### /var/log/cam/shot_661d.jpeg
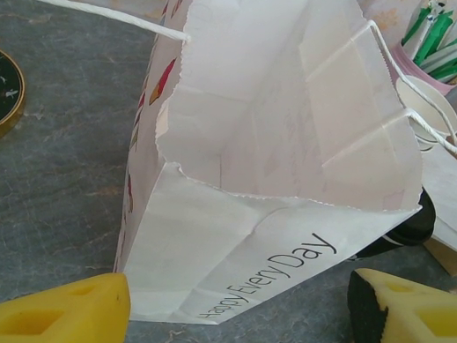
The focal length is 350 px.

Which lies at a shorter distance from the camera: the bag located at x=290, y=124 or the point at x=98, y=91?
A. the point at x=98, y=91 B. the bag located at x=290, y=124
B. the bag located at x=290, y=124
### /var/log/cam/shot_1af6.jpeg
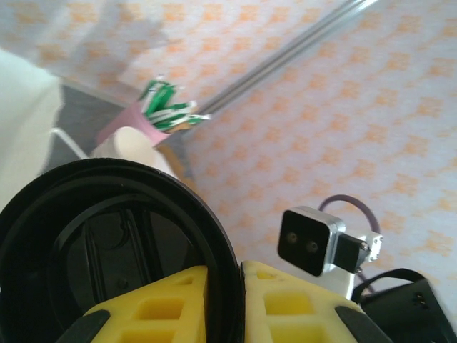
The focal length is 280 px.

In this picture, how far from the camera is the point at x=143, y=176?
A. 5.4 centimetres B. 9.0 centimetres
B. 9.0 centimetres
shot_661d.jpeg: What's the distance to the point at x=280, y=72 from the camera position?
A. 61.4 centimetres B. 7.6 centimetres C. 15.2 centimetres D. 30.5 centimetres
D. 30.5 centimetres
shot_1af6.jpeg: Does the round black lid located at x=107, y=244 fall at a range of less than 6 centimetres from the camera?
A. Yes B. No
B. No
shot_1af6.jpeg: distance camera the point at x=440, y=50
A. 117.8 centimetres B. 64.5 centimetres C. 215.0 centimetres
B. 64.5 centimetres
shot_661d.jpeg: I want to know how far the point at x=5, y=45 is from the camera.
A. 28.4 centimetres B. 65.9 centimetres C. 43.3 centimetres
C. 43.3 centimetres
